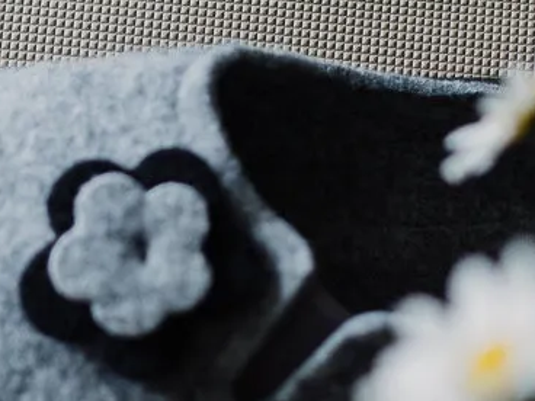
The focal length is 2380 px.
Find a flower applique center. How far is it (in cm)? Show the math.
Position in the image: (133, 253)
Edges: (89, 307), (189, 185)
Span in the image = sqrt((189 - 89)^2 + (307 - 185)^2) = 158 px
Physical span: about 3.4 cm
Distance from the camera = focal length * physical span / span in the image = 2380 * 3.4 / 158 = 51.2 cm
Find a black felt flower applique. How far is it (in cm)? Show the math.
Position in the image: (140, 262)
Edges: (35, 324), (228, 207)
Span in the image = sqrt((228 - 35)^2 + (324 - 207)^2) = 226 px
Physical span: about 4.9 cm
Distance from the camera = focal length * physical span / span in the image = 2380 * 4.9 / 226 = 51.6 cm
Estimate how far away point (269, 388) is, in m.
0.52
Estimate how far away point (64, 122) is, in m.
0.53
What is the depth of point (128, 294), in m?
0.51
